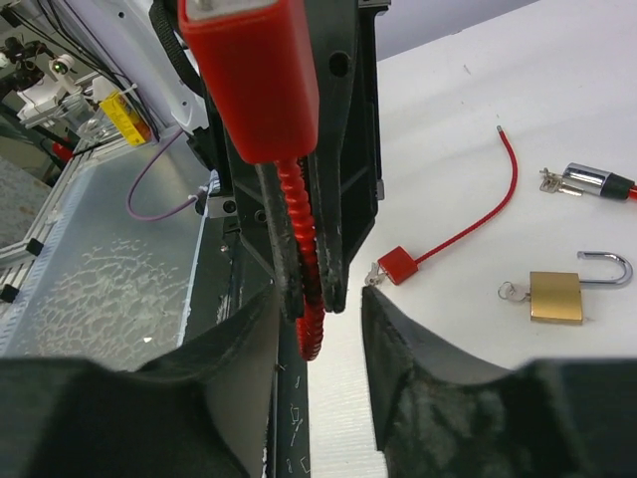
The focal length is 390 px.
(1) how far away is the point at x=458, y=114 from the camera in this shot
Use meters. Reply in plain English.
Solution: The estimated depth of the point at x=458, y=114 from the camera is 0.554 m.
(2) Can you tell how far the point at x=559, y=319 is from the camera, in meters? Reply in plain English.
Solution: The camera sees the point at x=559, y=319 at a depth of 0.335 m.
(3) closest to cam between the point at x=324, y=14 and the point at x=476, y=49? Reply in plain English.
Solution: Checking the point at x=324, y=14 against the point at x=476, y=49, the one with less depth is the point at x=324, y=14.
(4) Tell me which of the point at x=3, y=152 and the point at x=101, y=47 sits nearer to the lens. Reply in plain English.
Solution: Looking at the point at x=3, y=152 and the point at x=101, y=47, the camera sits closer to the point at x=101, y=47.
